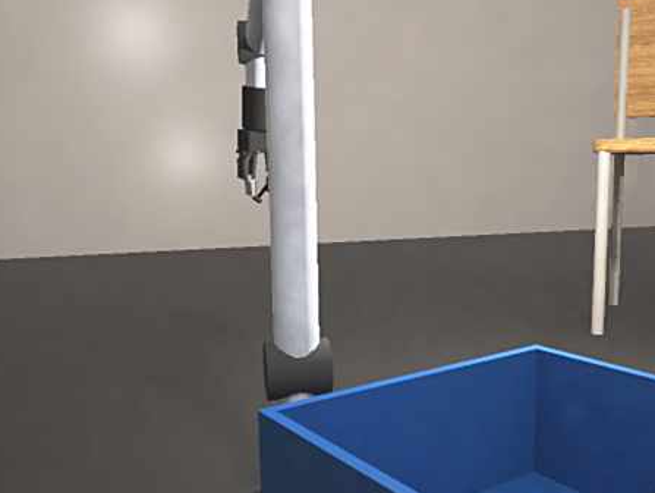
camera-to-surface at (471, 473) distance	81.8 cm
distance between the surface at (277, 151) and the surface at (238, 470)	44.0 cm
extra depth of the surface at (560, 273) over the surface at (238, 470)	162.4 cm
direct distance the surface at (242, 157)–the surface at (471, 473)	67.3 cm
the surface at (280, 72) camera distance	76.0 cm
the surface at (242, 157) z distance from camera	122.7 cm
the surface at (408, 407) distance from the surface at (560, 273)	196.8 cm
